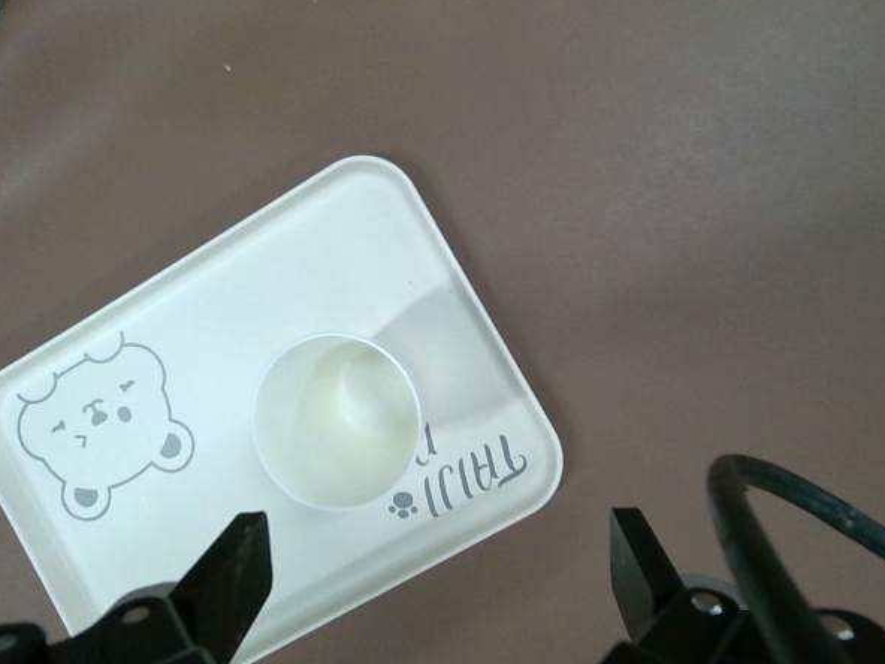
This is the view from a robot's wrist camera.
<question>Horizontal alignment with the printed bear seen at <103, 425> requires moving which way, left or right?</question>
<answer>I'd say left.</answer>
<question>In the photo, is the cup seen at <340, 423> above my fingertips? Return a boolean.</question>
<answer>True.</answer>
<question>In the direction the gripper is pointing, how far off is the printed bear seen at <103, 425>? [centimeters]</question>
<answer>Approximately 18 cm.</answer>
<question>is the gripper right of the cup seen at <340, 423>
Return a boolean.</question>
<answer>True</answer>
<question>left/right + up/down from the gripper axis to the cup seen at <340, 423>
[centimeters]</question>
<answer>Aligning the claw with the cup seen at <340, 423> in the gripper's frame takes 7 cm to the left and 3 cm down.</answer>
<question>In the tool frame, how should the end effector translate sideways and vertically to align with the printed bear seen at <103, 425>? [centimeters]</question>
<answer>You'd move 21 cm to the left and 3 cm down.</answer>
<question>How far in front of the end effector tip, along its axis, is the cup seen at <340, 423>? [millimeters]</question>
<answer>Close to 169 mm.</answer>
